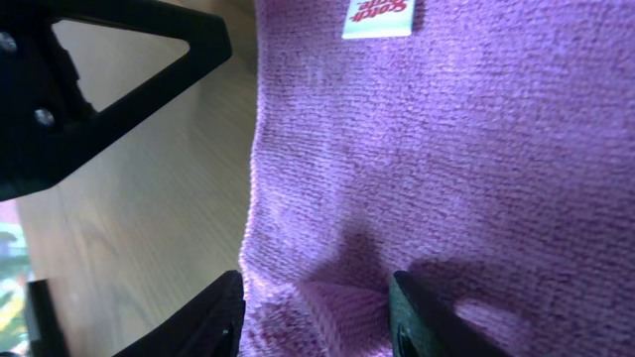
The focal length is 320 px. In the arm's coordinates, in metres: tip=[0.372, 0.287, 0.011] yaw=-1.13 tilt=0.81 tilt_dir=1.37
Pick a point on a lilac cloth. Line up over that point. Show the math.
Lilac cloth: pixel (444, 159)
Going straight down, the gripper lands at: (313, 295)
Gap right in the picture ≈ 0.032 m
Gap up in the picture ≈ 0.040 m
Picture right, in the arm's axes = (cos(yaw), sin(yaw)) = (cos(-1.13), sin(-1.13)) = (0.427, -0.904)
Picture up, in the arm's axes = (-sin(yaw), cos(yaw)) = (0.904, 0.427)
Move = gap right × picture right + gap up × picture up = 0.032 × (0.427, -0.904) + 0.040 × (0.904, 0.427) = (0.050, -0.012) m
New position = tip + move = (0.372, 0.287) + (0.050, -0.012) = (0.422, 0.275) m
Length of the move = √(0.050² + (-0.012)²) = 0.051 m
Lined up before the move (within 0.02 m)? 0.051 ≥ 0.02, so no
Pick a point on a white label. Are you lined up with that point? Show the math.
White label: pixel (378, 18)
Going straight down, the gripper lands at: (313, 295)
Gap right in the picture ≈ 0.015 m
Gap up in the picture ≈ 0.083 m
Picture right, in the arm's axes = (cos(yaw), sin(yaw)) = (cos(-1.13), sin(-1.13)) = (0.427, -0.904)
Picture up, in the arm's axes = (-sin(yaw), cos(yaw)) = (0.904, 0.427)
Move = gap right × picture right + gap up × picture up = 0.015 × (0.427, -0.904) + 0.083 × (0.904, 0.427) = (0.081, 0.022) m
New position = tip + move = (0.372, 0.287) + (0.081, 0.022) = (0.453, 0.309) m
Length of the move = √(0.081² + 0.022²) = 0.084 m
Lined up (within 0.02 m)? 0.084 ≥ 0.02, so no
